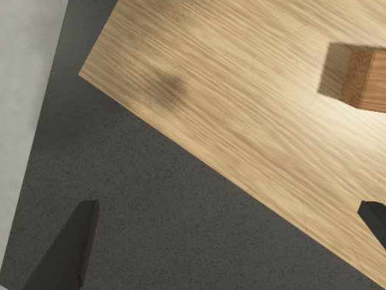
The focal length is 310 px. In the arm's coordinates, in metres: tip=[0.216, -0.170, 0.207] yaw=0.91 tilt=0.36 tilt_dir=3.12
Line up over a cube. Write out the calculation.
Cube: pixel (368, 81)
Spot straight below the gripper: (228, 106)
Offset right in the image ~ 0.107 m
Offset up in the image ~ 0.032 m
Image right, in the arm's axes = (cos(yaw), sin(yaw)) = (cos(0.91), sin(0.91)) = (0.614, 0.790)
Image up, in the arm's axes = (-sin(yaw), cos(yaw)) = (-0.790, 0.614)
Move = offset right * image right + offset up * image up = 0.107 * (0.614, 0.790) + 0.032 * (-0.790, 0.614) = (0.040, 0.104) m
Target = tip + move = (0.216, -0.170) + (0.040, 0.104) = (0.256, -0.066) m
Length of the move = sqrt(0.040**2 + 0.104**2) = 0.111 m
Lined up to begin with (within 0.02 m)? 0.111 >= 0.02, so no
